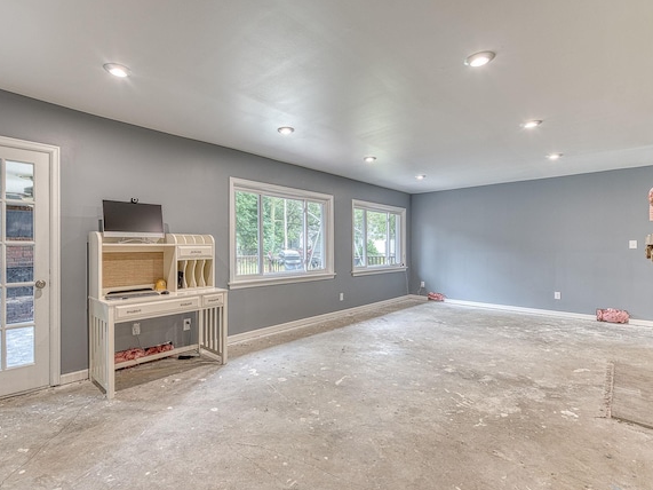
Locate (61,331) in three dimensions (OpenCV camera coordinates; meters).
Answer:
(-2.35, 0.77, 3.05)

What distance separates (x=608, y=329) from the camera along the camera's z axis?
4.94 metres

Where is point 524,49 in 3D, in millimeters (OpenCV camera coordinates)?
(1247, -1226, 2141)

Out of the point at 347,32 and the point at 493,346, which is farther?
the point at 493,346

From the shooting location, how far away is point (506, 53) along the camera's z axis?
2.18m

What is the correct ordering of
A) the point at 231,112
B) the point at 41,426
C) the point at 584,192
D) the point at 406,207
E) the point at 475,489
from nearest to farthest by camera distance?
the point at 475,489
the point at 41,426
the point at 231,112
the point at 584,192
the point at 406,207

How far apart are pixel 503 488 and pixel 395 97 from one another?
9.05ft

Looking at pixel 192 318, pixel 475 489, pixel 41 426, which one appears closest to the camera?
pixel 475 489

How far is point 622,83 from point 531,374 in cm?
258

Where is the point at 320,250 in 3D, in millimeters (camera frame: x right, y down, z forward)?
(-93, 91, 5783)

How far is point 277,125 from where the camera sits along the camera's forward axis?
3.53 metres

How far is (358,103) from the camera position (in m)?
2.98

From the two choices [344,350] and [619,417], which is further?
[344,350]

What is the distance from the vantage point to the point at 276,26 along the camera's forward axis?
195 centimetres

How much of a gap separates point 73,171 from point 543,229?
22.7 feet

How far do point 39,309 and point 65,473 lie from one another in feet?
5.36

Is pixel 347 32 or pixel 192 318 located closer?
pixel 347 32

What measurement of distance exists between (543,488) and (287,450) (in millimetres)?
1393

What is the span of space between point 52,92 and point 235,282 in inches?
100

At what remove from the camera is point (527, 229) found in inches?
248

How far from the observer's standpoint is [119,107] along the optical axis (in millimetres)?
3090

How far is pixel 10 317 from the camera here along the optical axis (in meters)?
2.81

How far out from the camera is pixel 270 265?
4978mm
